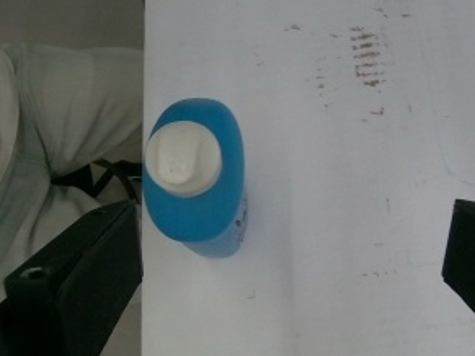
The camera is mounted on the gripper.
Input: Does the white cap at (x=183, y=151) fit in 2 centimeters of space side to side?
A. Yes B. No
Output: B
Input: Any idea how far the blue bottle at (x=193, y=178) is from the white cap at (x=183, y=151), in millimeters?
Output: 12 millimeters
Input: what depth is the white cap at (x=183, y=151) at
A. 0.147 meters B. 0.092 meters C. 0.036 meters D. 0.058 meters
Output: A
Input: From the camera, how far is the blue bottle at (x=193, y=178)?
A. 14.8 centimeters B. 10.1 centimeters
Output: A
